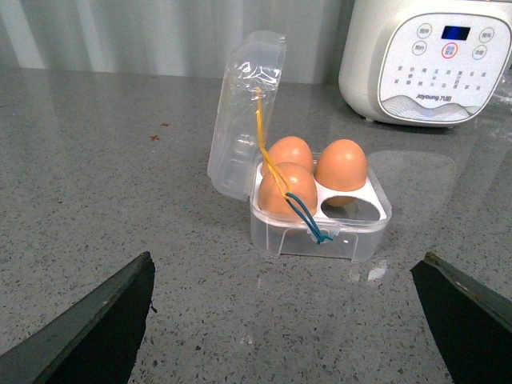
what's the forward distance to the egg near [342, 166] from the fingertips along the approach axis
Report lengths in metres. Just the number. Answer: 0.152
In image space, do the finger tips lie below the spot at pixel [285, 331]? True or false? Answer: False
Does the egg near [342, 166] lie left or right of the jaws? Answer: right
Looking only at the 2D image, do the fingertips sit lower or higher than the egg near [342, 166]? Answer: Lower
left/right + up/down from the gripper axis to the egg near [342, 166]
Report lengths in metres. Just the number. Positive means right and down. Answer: (+0.059, +0.035)
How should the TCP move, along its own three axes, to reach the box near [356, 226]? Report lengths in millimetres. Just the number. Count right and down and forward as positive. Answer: (+58, +53, +97)
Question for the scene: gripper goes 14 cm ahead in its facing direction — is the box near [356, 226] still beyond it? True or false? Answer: False
